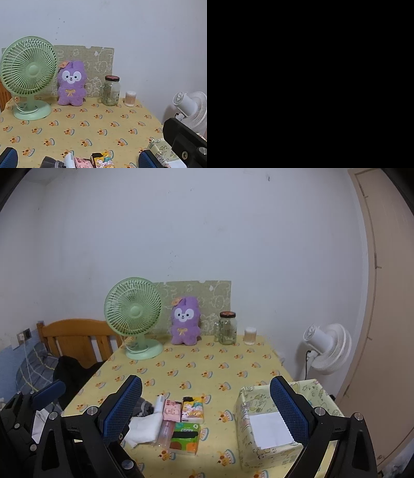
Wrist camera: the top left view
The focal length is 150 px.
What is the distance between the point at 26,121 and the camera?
50.7cm

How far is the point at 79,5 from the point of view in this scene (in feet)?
2.211

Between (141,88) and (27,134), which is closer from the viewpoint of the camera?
(27,134)

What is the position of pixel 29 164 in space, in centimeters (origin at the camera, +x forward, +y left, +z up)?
(30.8, 19.0, -20.8)

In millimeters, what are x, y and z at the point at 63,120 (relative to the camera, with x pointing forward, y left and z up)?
(551, 158, -144)

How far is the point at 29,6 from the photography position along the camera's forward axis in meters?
0.608

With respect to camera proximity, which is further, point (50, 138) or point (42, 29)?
point (42, 29)

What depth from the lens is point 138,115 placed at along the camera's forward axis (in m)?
0.667

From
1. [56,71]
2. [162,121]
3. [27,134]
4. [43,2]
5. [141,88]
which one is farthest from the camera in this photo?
[162,121]

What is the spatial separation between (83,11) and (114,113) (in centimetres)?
52.5

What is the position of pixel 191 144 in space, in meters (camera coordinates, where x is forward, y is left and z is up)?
(0.075, -0.057, -0.034)

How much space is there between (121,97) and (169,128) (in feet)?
2.518

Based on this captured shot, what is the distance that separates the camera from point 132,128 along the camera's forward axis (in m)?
0.551

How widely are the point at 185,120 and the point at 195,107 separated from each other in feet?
0.343

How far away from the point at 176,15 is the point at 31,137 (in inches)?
41.16

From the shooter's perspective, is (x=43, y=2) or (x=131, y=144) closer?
(x=131, y=144)

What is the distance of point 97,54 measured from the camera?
2.530 ft

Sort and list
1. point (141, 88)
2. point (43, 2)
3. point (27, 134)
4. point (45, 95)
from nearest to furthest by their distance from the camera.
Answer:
point (27, 134) < point (43, 2) < point (45, 95) < point (141, 88)

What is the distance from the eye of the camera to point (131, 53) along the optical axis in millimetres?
812

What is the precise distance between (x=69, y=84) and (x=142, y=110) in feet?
1.263

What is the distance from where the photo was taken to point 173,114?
3.341ft

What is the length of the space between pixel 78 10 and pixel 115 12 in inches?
7.73

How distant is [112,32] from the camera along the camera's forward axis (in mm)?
756
